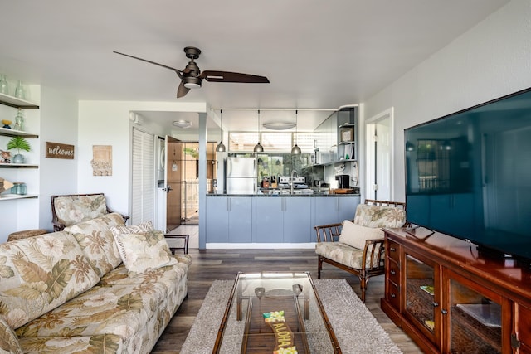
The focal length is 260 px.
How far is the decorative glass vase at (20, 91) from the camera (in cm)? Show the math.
Endpoints: (19, 80), (19, 98)
Physical size ≈ 23.0 cm
Size in pixels = 98 − 80 = 18 px
Depth = focal length × physical size / size in pixels = 260 × 23.0 / 18 = 332.2 cm
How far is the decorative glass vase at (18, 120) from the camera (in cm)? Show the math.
Endpoints: (21, 108), (18, 130)
Physical size ≈ 28.2 cm
Size in pixels = √((21 − 18)² + (130 − 108)²) = 22 px
Depth = focal length × physical size / size in pixels = 260 × 28.2 / 22 = 333.3 cm
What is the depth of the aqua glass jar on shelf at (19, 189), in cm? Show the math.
Endpoints: (11, 189), (27, 189)
Physical size ≈ 20.9 cm
Size in pixels = 27 − 11 = 16 px
Depth = focal length × physical size / size in pixels = 260 × 20.9 / 16 = 339.6 cm
